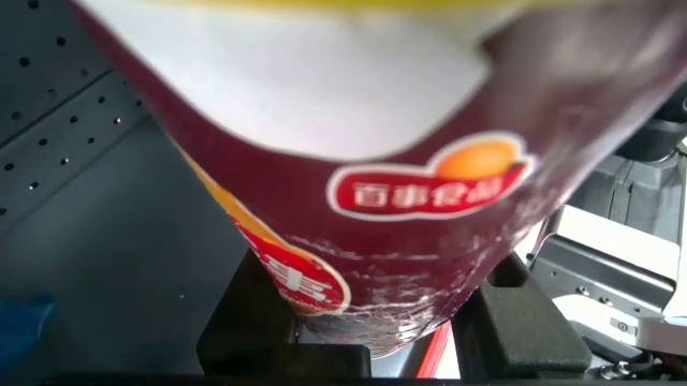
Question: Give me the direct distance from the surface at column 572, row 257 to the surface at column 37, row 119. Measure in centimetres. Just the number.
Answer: 55.2

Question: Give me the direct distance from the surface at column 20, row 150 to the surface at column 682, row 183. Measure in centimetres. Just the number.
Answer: 71.4

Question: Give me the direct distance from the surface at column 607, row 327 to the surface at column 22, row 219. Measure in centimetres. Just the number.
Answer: 56.3

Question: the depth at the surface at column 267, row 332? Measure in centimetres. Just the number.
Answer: 7.3

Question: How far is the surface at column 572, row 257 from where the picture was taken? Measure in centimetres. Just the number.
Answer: 43.5

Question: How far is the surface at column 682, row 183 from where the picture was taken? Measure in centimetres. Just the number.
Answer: 46.5

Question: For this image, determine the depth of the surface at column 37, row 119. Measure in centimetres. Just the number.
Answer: 24.2

